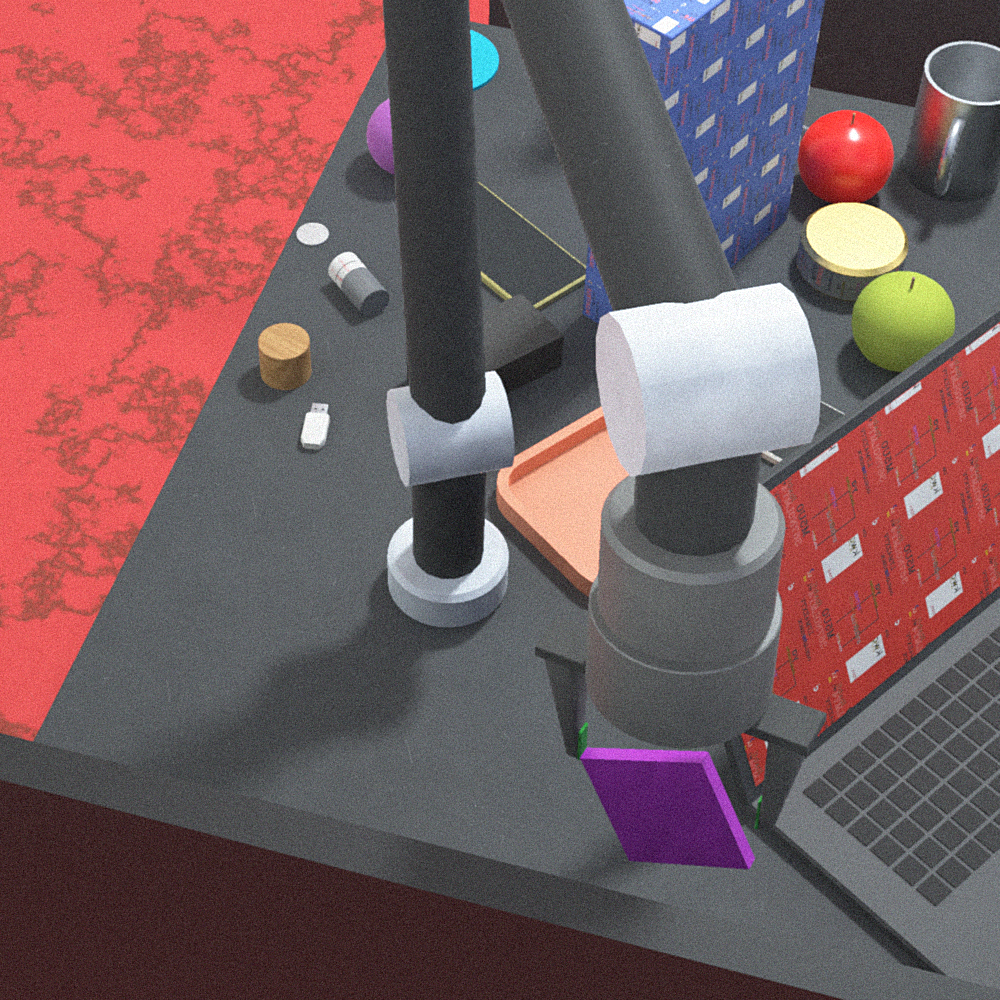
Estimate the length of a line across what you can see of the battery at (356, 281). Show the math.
True size ≈ 5.6 cm
Endpoints: (336, 257), (381, 310)
Size in the image = √((381 - 336)² + (310 - 257)²) = 70 px
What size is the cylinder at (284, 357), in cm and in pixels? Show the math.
True size ≈ 4.9 cm
Endpoints: (282, 323), (286, 389)
Size in the image = √((286 - 282)² + (389 - 323)²) = 66 px
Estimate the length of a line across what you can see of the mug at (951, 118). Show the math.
True size ≈ 12.8 cm
Endpoints: (951, 43), (951, 201)
Size in the image = 201 - 43 = 158 px
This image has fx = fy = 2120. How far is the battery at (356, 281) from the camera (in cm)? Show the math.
Depth = focal length × true size / size in the image = 2120 × 5.6 / 70 = 169.6 cm
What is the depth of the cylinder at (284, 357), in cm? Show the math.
Depth = focal length × true size / size in the image = 2120 × 4.9 / 66 = 157.4 cm
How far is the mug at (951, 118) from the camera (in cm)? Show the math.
Depth = focal length × true size / size in the image = 2120 × 12.8 / 158 = 171.7 cm
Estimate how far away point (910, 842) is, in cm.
134.1
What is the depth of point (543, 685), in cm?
142.8
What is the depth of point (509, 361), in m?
1.58
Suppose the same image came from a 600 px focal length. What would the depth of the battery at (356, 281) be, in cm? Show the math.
Depth = focal length × true size / size in the image = 600 × 5.6 / 70 = 48.0 cm
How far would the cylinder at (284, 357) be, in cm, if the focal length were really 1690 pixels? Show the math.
Depth = focal length × true size / size in the image = 1690 × 4.9 / 66 = 125.5 cm
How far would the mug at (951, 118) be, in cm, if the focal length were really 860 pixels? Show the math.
Depth = focal length × true size / size in the image = 860 × 12.8 / 158 = 69.7 cm
